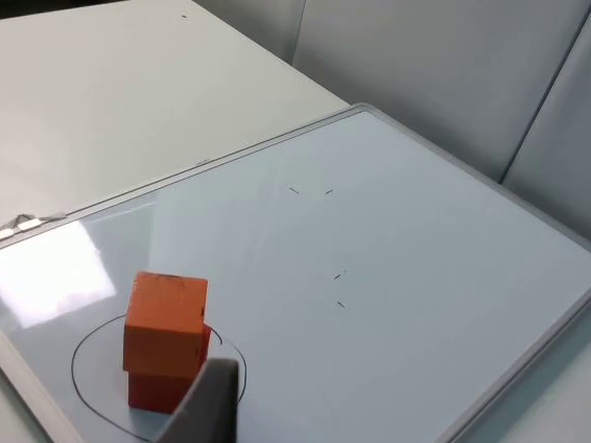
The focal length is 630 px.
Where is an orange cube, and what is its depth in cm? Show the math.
Position in the image: (163, 346)
Edge pixels: (159, 375), (170, 274)
Span in the image = sqrt((170 - 159)**2 + (375 - 274)**2) = 102 px
True span ~ 6.9 cm
Depth = focal length * true span / span in the image = 630 * 6.9 / 102 = 42.6 cm
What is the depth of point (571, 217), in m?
0.758
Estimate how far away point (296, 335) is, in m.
0.552
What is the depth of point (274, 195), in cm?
69.6
